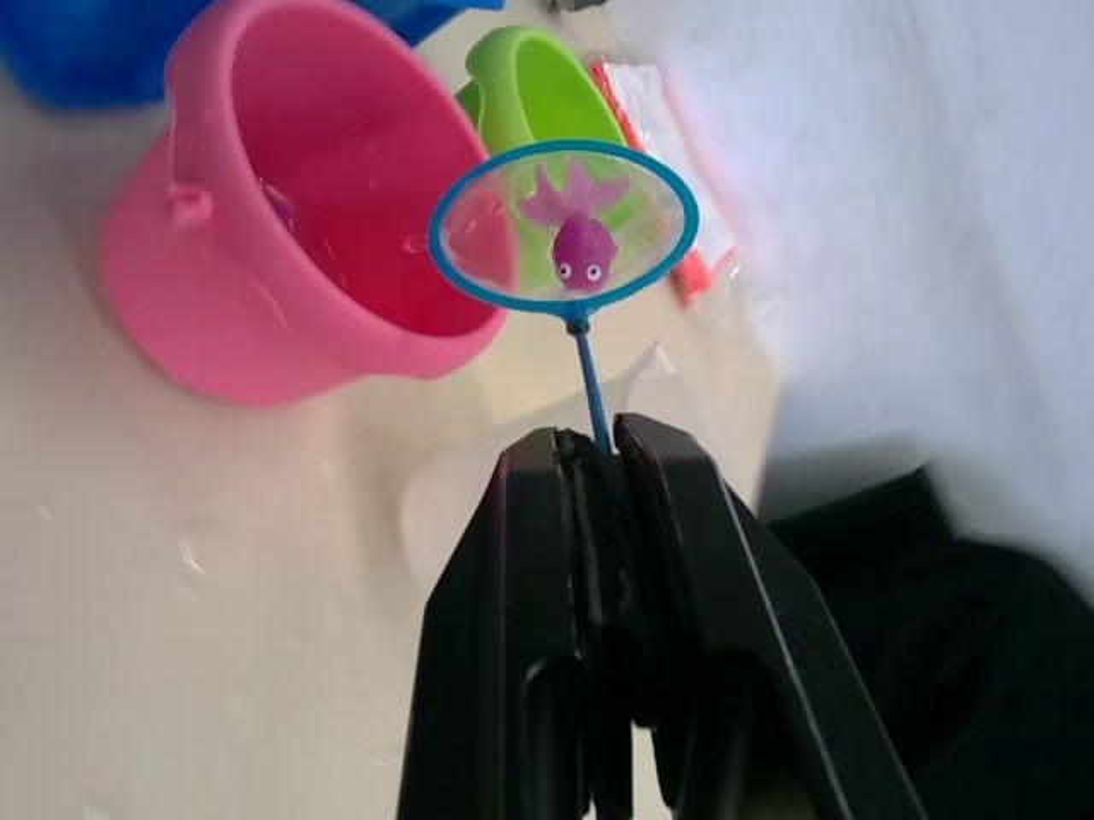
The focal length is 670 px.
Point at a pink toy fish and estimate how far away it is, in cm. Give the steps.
Position in the image: (583, 251)
Opposite edges: (518, 206), (610, 237)
Apparent size = √((610 - 518)² + (237 - 206)²) = 97 px
Physical size ≈ 2.8 cm
Distance from the camera = focal length × physical size / apparent size = 670 × 2.8 / 97 = 19.3 cm
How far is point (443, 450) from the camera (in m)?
0.291
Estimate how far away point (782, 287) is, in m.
0.733
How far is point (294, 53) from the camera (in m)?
0.193
